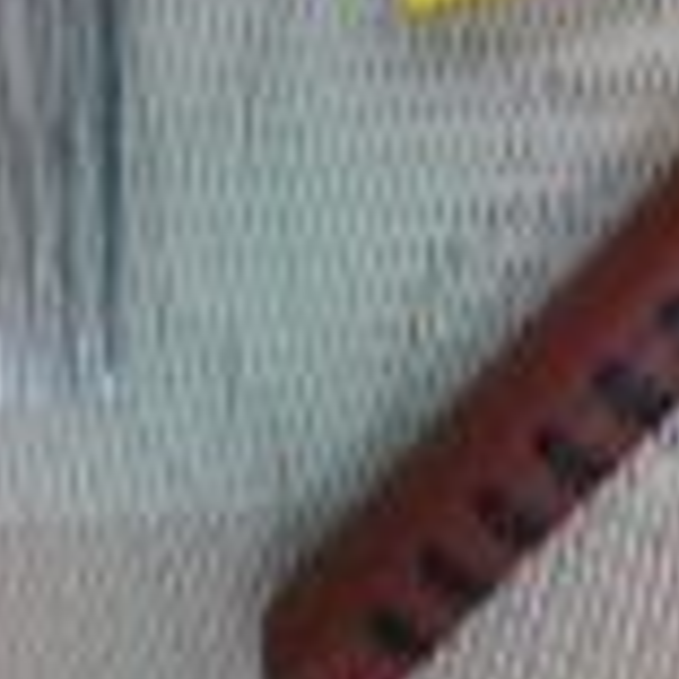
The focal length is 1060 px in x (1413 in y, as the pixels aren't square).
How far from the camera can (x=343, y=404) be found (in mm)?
186

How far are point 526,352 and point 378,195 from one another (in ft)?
0.10

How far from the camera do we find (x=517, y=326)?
182mm

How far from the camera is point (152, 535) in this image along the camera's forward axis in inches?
7.46

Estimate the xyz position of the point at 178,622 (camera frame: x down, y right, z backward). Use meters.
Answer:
(0.039, -0.029, -0.193)

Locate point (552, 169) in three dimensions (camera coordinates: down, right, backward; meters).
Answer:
(-0.021, 0.035, -0.180)

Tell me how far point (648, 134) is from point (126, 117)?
0.09m

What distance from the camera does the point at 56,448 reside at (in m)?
0.18

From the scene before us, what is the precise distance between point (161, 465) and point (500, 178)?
70 millimetres

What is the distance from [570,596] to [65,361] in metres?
0.10

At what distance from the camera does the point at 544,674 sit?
0.661 ft

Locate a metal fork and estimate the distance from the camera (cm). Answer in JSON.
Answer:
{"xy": [30, 56], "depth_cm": 16.5}

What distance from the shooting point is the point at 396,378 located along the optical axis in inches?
7.27

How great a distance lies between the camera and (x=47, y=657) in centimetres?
19.6

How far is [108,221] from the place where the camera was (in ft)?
0.57
